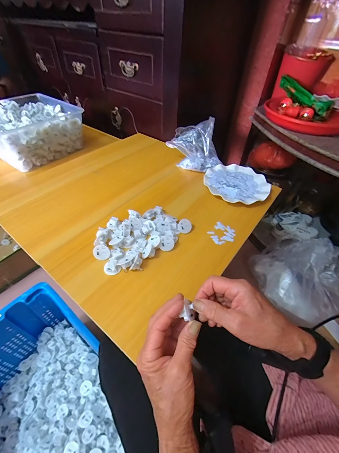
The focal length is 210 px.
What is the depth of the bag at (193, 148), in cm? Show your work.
Opposite edges: (165, 144), (214, 128)
Actual size ≈ 16.0 cm
Size in the image = √((214 - 165)² + (144 - 128)²) = 52 px
Distance from the camera = focal length · actual size / size in the image = 210 · 16.0 / 52 = 64.6 cm
